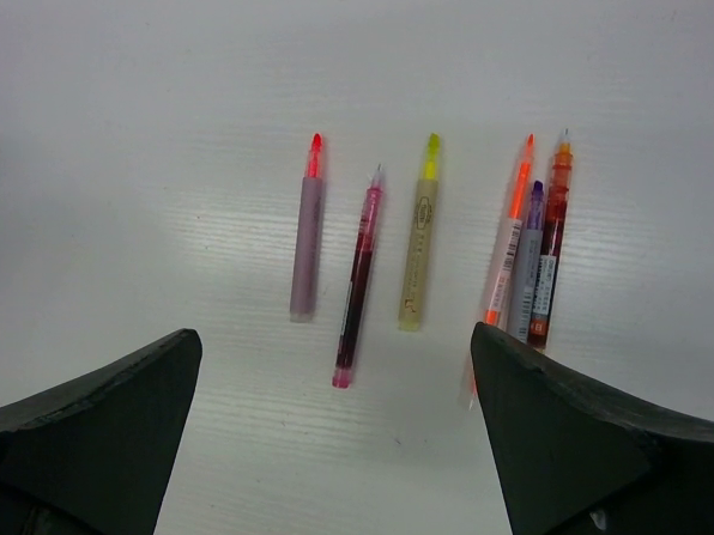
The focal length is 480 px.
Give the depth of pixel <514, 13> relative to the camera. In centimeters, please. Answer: 25.0 centimeters
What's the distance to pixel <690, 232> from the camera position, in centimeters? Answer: 23.3 centimeters
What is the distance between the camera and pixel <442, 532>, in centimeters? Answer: 25.2 centimeters
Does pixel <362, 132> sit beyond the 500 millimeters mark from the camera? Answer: no
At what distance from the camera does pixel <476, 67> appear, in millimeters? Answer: 253 millimeters
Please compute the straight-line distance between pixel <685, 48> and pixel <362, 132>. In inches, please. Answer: 6.5 inches
